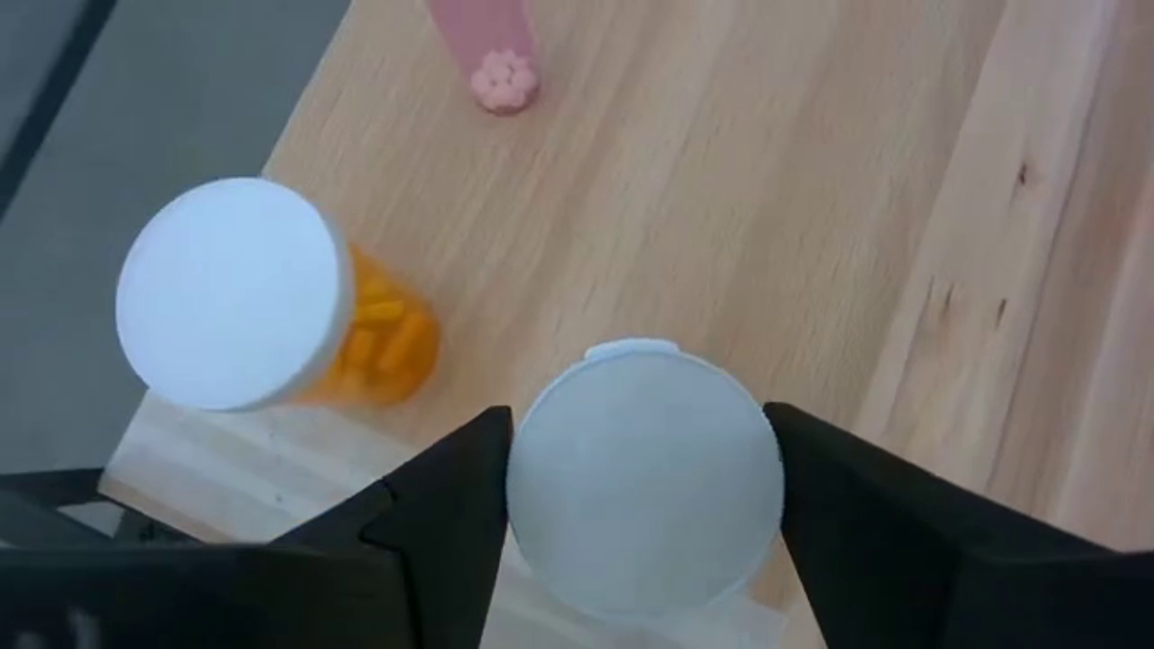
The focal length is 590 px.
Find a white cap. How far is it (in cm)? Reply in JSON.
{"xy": [235, 289], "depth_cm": 11.1}
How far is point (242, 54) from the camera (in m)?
1.260
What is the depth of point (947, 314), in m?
0.306
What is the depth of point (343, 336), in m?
0.115
